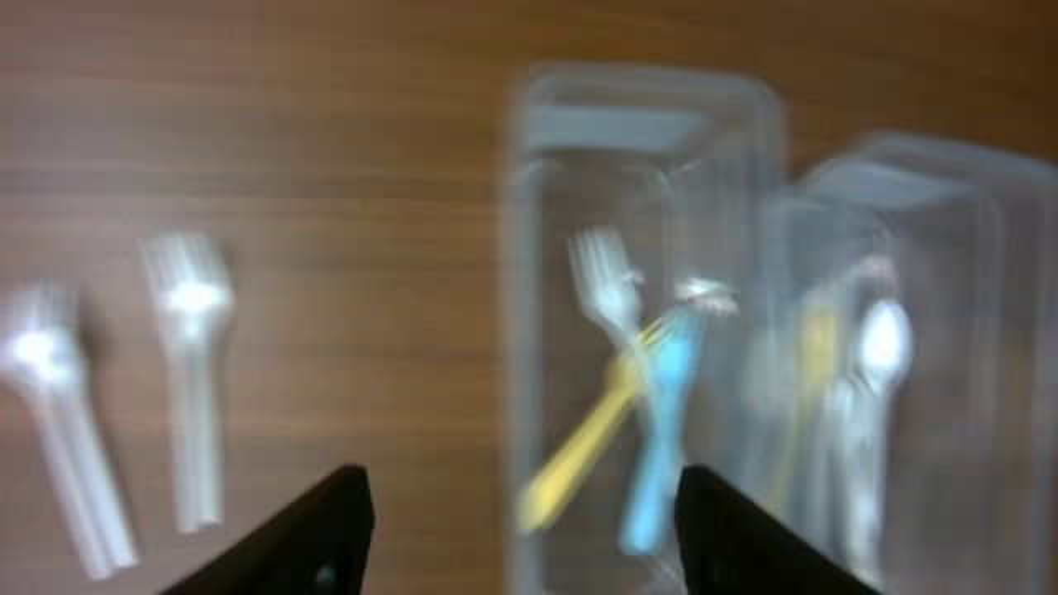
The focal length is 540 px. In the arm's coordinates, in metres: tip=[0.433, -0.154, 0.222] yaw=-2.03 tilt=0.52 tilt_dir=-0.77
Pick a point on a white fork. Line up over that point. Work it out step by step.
White fork: pixel (182, 255)
Spot straight below the gripper: (460, 367)
Gap right in the picture ≈ -0.158 m
Gap up in the picture ≈ 0.065 m
Picture right, in the arm's axes = (cos(yaw), sin(yaw)) = (cos(-2.03), sin(-2.03)) = (-0.443, -0.896)
Picture up, in the arm's axes = (-sin(yaw), cos(yaw)) = (0.896, -0.443)
Move = gap right × picture right + gap up × picture up = -0.158 × (-0.443, -0.896) + 0.065 × (0.896, -0.443) = (0.128, 0.113) m
Goal = tip + move = (0.433, -0.154) + (0.128, 0.113) = (0.561, -0.041) m
Distance to move = √(0.128² + 0.113²) = 0.171 m
Already lined up (within 0.02 m)? 0.171 ≥ 0.02, so no
